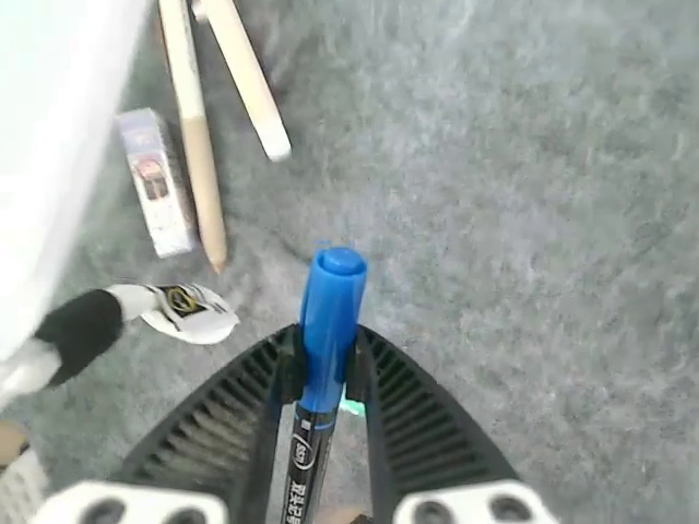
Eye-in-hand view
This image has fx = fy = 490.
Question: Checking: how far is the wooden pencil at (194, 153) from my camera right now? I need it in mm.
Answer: About 215 millimetres.

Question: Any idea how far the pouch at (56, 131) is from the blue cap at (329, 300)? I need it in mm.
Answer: About 181 millimetres.

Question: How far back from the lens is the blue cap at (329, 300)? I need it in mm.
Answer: About 119 millimetres.

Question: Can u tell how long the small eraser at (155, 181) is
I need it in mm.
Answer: About 64 millimetres.

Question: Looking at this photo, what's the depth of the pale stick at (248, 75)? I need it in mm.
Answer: About 210 millimetres.

